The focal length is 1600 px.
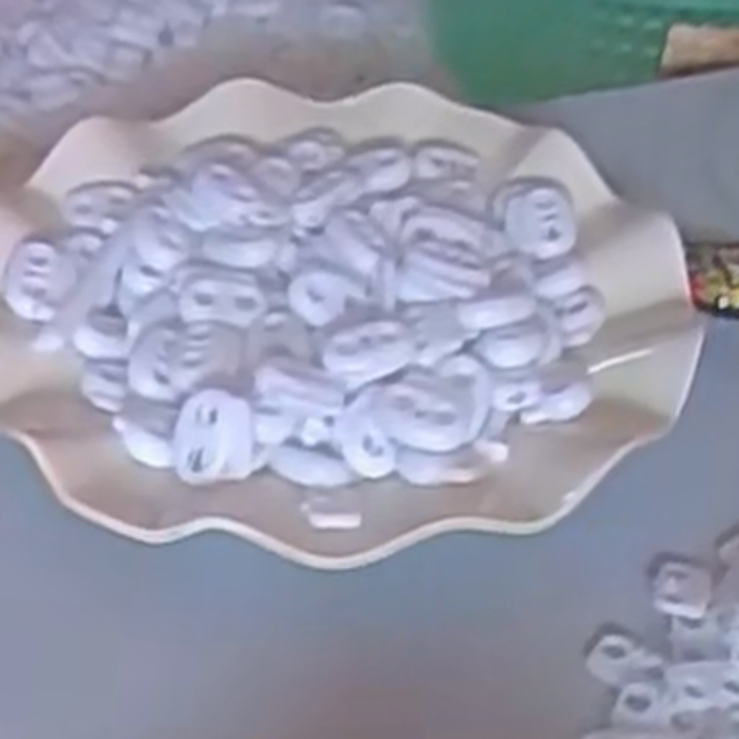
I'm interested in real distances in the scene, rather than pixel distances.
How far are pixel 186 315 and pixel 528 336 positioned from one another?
83 millimetres

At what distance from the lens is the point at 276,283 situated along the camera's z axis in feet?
1.31

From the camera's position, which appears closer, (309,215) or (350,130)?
(309,215)

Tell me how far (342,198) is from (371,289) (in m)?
0.04

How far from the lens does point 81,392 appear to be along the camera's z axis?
37.8 centimetres

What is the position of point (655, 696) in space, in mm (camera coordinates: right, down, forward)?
(60, 68, 327)

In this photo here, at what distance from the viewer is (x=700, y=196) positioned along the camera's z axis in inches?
18.49

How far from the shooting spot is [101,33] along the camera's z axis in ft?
2.17

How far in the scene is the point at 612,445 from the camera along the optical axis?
0.36 metres

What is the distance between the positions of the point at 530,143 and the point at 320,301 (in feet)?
0.32

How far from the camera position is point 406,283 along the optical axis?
393 mm

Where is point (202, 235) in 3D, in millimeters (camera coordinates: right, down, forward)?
(-42, -34, 409)

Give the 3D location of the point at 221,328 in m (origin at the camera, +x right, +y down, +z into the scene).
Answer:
(-0.035, -0.010, 0.385)

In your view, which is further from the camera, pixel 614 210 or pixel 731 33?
pixel 731 33

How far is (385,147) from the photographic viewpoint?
0.45m

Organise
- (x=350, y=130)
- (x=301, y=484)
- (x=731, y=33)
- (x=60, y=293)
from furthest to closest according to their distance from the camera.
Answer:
(x=731, y=33) → (x=350, y=130) → (x=60, y=293) → (x=301, y=484)

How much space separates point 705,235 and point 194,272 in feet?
0.48

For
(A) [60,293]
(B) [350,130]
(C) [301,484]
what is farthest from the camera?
(B) [350,130]

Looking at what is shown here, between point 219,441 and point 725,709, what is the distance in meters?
0.12

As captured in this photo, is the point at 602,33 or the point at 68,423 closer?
the point at 68,423

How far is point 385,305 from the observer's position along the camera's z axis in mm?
390

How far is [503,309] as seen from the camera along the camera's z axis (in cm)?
38.6

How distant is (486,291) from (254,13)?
30.5 centimetres
